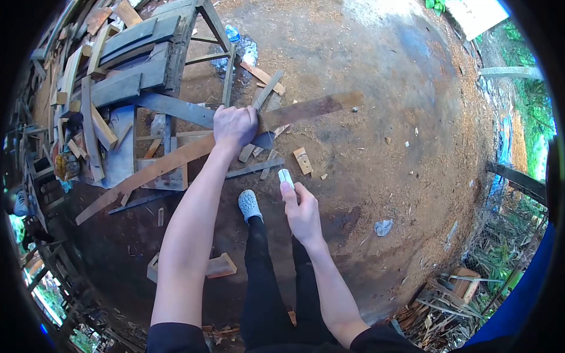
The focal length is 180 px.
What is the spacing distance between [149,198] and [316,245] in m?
1.38

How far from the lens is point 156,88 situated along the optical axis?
384 mm

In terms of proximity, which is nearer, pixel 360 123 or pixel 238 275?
pixel 360 123

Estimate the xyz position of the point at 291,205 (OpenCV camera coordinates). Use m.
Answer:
(0.016, 0.052, 0.328)

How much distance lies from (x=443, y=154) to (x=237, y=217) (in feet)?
6.44

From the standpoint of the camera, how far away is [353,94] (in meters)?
0.42

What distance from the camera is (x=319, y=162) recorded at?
114.6 cm

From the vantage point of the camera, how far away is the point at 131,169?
1.421 ft

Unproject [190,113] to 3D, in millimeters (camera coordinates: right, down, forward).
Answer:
(-236, -162, 404)

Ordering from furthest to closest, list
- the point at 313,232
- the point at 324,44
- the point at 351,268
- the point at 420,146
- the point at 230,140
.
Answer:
the point at 351,268
the point at 420,146
the point at 324,44
the point at 230,140
the point at 313,232

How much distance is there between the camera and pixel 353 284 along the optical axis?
1476 millimetres

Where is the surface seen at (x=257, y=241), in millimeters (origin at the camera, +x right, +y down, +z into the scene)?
(-131, 336, 891)

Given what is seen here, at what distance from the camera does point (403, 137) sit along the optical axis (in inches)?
45.81

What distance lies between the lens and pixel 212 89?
959mm

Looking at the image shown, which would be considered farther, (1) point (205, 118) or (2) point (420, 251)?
(2) point (420, 251)

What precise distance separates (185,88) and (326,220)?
4.380 ft

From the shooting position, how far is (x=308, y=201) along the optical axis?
1.147ft

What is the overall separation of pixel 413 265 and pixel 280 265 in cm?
176.0

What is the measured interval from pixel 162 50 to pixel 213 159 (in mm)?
375

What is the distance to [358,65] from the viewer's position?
98.7 cm

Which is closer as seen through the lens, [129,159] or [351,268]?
[129,159]

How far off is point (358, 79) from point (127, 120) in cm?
126.5

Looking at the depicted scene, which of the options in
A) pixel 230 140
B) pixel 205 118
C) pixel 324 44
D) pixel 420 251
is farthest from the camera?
pixel 420 251
